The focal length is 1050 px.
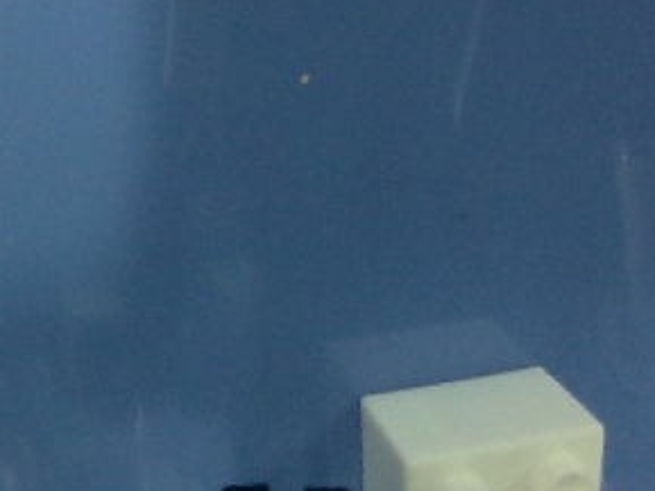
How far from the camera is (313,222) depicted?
0.538 feet

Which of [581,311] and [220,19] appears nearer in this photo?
[220,19]

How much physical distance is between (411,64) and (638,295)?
0.061 meters

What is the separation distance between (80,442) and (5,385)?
0.016 m

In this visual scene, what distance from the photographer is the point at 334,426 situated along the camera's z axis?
0.179 m

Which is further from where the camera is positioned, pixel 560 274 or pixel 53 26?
pixel 560 274

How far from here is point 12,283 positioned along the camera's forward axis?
0.499ft

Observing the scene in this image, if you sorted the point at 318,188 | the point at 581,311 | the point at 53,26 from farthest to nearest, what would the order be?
the point at 581,311
the point at 318,188
the point at 53,26

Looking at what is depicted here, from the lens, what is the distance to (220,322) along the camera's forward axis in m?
0.165

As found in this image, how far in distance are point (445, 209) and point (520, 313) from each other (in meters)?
0.025

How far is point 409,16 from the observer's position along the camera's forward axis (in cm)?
15.7

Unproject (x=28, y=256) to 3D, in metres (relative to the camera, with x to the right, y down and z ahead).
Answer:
(-0.044, 0.002, 0.151)

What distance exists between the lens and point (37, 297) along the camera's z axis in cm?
15.4

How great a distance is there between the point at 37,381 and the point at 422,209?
66 millimetres

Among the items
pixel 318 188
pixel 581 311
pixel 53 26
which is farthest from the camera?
pixel 581 311

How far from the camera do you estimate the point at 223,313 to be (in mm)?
165

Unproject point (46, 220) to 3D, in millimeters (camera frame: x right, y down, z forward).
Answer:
(-41, -4, 150)

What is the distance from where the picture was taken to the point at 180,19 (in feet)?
0.478

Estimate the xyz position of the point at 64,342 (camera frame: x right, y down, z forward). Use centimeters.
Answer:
(-4.0, 1.5, 15.8)

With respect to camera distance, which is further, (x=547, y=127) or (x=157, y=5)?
(x=547, y=127)

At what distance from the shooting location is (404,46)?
0.158m
